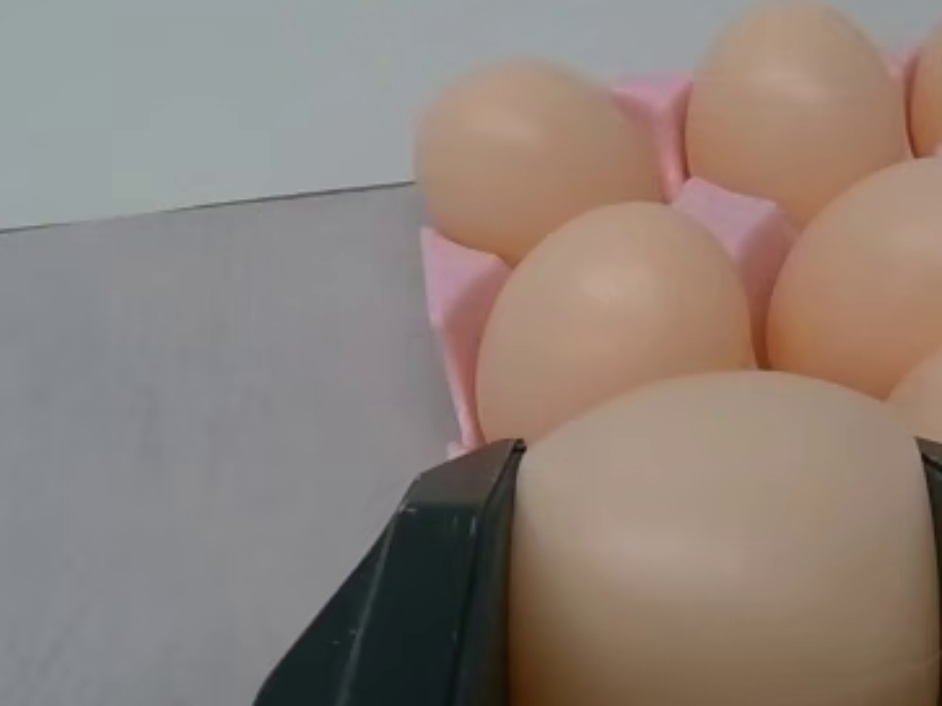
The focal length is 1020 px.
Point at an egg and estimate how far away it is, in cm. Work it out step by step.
Position in the image: (797, 97)
Endpoints: (692, 173), (878, 49)
Size in pixels = sqrt((878 - 692)^2 + (173 - 49)^2) = 224 px
Real size: about 3.8 cm
Distance from the camera = focal length * real size / size in pixels = 1020 * 3.8 / 224 = 17.3 cm
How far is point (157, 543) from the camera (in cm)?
15.4
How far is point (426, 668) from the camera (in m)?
0.066
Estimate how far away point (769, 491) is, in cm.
8.5
